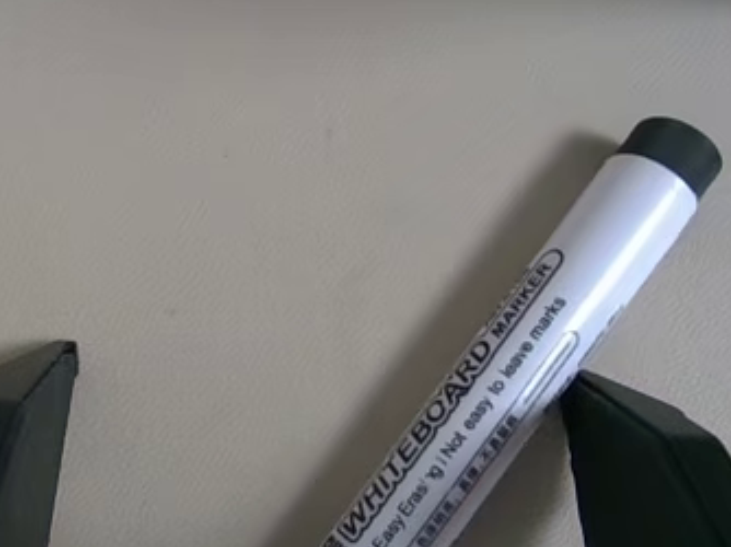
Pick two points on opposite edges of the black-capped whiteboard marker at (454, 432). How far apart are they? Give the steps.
Actual size ≈ 1.3 cm
Endpoints: (423, 410), (504, 469)
Apparent size = √((504 - 423)² + (469 - 410)²) = 100 px
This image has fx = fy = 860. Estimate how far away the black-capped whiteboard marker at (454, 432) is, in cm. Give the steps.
Distance = focal length · actual size / apparent size = 860 · 1.3 / 100 = 11.2 cm
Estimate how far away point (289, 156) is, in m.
0.125
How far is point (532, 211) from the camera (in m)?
0.125
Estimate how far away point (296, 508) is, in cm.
12.2
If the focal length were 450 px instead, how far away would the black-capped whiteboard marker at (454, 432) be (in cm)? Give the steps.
Distance = focal length · actual size / apparent size = 450 · 1.3 / 100 = 5.8 cm
